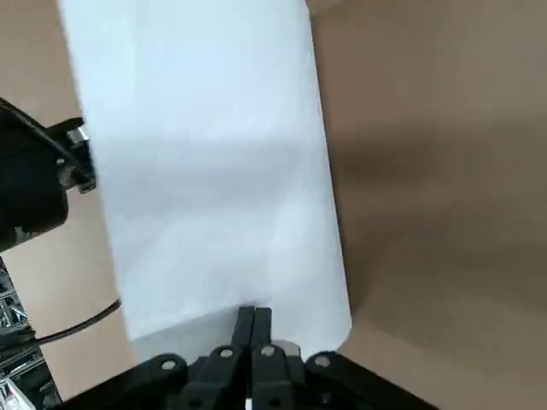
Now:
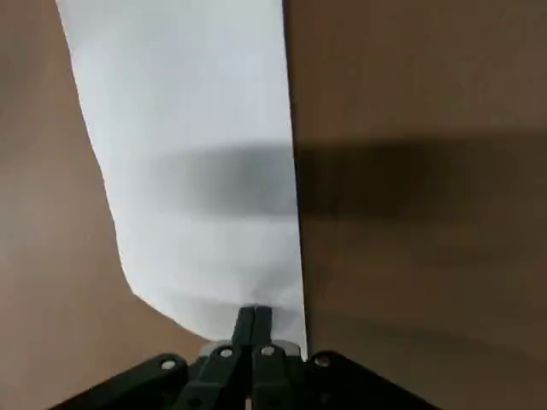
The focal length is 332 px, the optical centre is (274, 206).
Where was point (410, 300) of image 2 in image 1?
[411, 271]
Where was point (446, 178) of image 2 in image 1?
[419, 197]
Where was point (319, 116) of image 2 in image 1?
[339, 167]
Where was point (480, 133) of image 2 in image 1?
[433, 171]
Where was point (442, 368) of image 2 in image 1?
[437, 311]
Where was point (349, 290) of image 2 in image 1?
[373, 271]
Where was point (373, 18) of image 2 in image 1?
[363, 110]
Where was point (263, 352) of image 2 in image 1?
on the gripper
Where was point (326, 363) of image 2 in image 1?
on the gripper
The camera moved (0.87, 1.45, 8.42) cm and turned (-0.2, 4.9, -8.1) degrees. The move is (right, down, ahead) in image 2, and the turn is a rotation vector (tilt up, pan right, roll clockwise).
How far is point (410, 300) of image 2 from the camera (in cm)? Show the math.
In image 1: (411, 271)
Lens distortion: small
Corrected for the turn = (411, 271) rotated by (0.2, -4.9, 8.1) degrees = (369, 284)
Disparity in x = 369 − 410 = -41 px
Pixels from centre = 369 − 274 = 95 px
Depth = (focal length × move right − pixels from centre × move ahead) ÷ disparity = (332 × 0.87 − 95 × 8.42) ÷ (-41) = (288.84 − 799.9) ÷ (-41) = -511.06 ÷ (-41) = 12.5 cm
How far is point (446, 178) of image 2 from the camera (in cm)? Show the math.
In image 1: (419, 197)
Lens distortion: small
Corrected for the turn = (419, 197) rotated by (0.2, -4.9, 8.1) degrees = (386, 214)
Disparity in x = 386 − 446 = -60 px
Pixels from centre = 386 − 274 = 112 px
Depth = (focal length × move right − pixels from centre × move ahead) ÷ disparity = (332 × 0.87 − 112 × 8.42) ÷ (-60) = (288.84 − 943.04) ÷ (-60) = -654.2 ÷ (-60) = 10.9 cm
